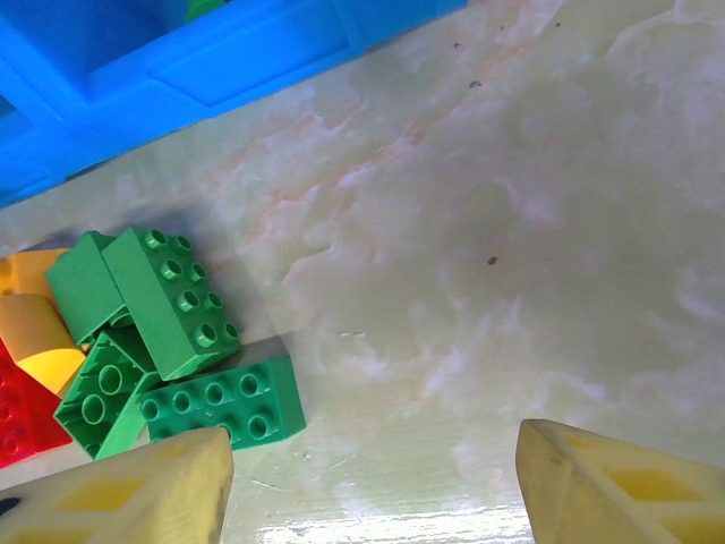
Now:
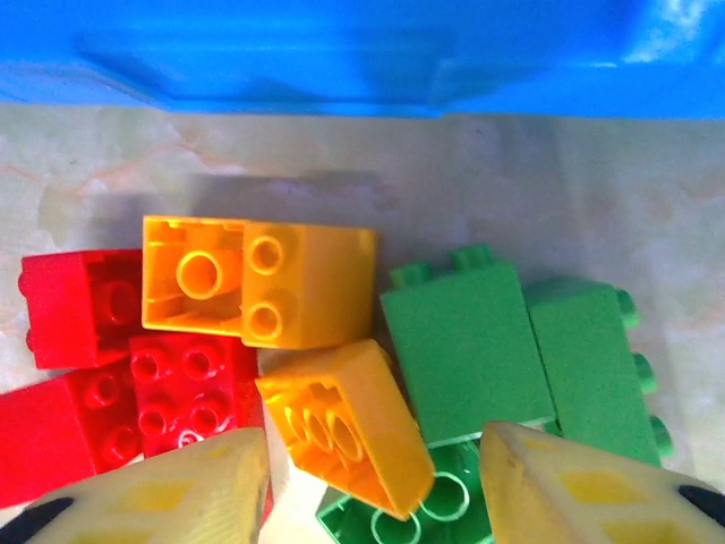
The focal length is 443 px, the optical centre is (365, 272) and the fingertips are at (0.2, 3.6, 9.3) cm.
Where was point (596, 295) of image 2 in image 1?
[126, 234]
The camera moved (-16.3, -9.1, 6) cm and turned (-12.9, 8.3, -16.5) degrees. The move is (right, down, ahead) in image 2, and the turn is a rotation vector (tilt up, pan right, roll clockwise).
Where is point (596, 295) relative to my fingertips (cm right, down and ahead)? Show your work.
Same point in image 1: (126, 234)
Lens distortion: small
Corrected for the turn = (126, 234) rotated by (12.9, -8.3, 16.5) degrees = (56, 32)
Parallax in x = 56 - 596 = -540 px
Pixels from centre = 56 - 365 = -309 px
Depth = (focal length * move right - pixels from centre * move ahead) / parallax = (443 * (-16.3) - (-309) * 6) / (-540) = (-7220.9 - (-1854)) / (-540) = -5366.9 / (-540) = 9.9 cm
Right of the camera = (x - centre x) * depth / focal length = (596 - 365) * 9.9 / 443 = 5.2 cm
Down from the camera = (y - centre y) * depth / focal length = (295 - 272) * 9.9 / 443 = 0.5 cm
Offset = (right, down, depth) - fingertips = (5.2, 0.5, 9.9) - (0.2, 3.6, 9.3) = (5.0, -3.1, 0.6) cm
Between the fingers? no
